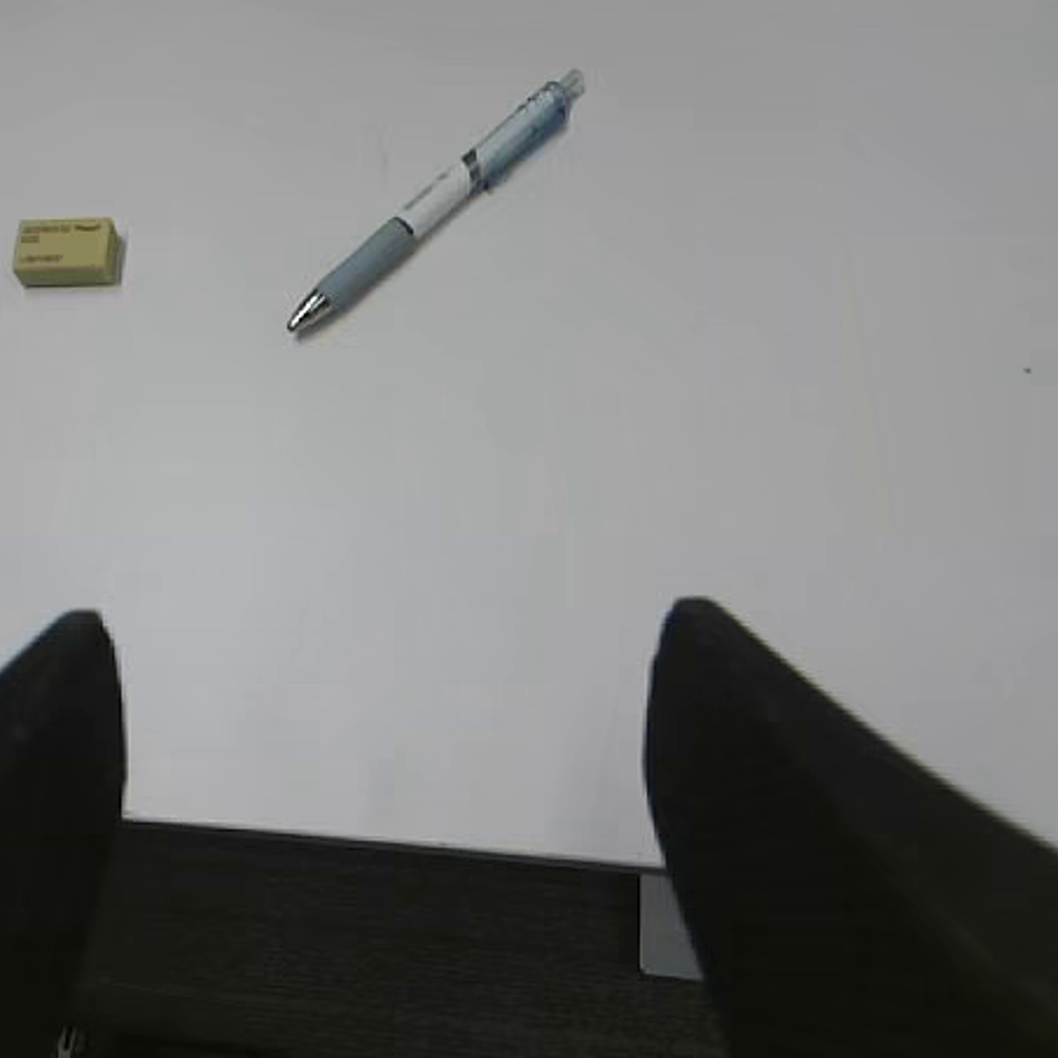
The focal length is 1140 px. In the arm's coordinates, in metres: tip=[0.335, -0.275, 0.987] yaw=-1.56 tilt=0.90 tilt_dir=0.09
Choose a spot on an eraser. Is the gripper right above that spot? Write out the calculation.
Eraser: at (71, 251)
Spot straight below the gripper: (479, 1001)
Offset right in the image ≈ -0.120 m
Offset up in the image ≈ 0.206 m
Image right, in the arm's axes = (cos(yaw), sin(yaw)) = (cos(-1.56), sin(-1.56)) = (0.011, -1.000)
Image up, in the arm's axes = (-sin(yaw), cos(yaw)) = (1.000, 0.011)
Move = offset right × image right + offset up × image up = -0.120 × (0.011, -1.000) + 0.206 × (1.000, 0.011) = (0.205, 0.122) m
Goal = tip + move = (0.335, -0.275) + (0.205, 0.122) = (0.540, -0.153) m
Length of the move = √(0.205² + 0.122²) = 0.239 m
Lined up (within 0.02 m)? 0.239 ≥ 0.02, so no
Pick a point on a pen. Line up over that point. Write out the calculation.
Pen: at (543, 113)
Spot straight below the gripper: (479, 1001)
Offset right in the image ≈ 0.042 m
Offset up in the image ≈ 0.258 m
Image right, in the arm's axes = (cos(yaw), sin(yaw)) = (cos(-1.56), sin(-1.56)) = (0.011, -1.000)
Image up, in the arm's axes = (-sin(yaw), cos(yaw)) = (1.000, 0.011)
Move = offset right × image right + offset up × image up = 0.042 × (0.011, -1.000) + 0.258 × (1.000, 0.011) = (0.258, -0.039) m
Goal = tip + move = (0.335, -0.275) + (0.258, -0.039) = (0.593, -0.314) m
Length of the move = √(0.258² + (-0.039)²) = 0.261 m
Lined up already (within 0.02 m)? 0.261 ≥ 0.02, so no
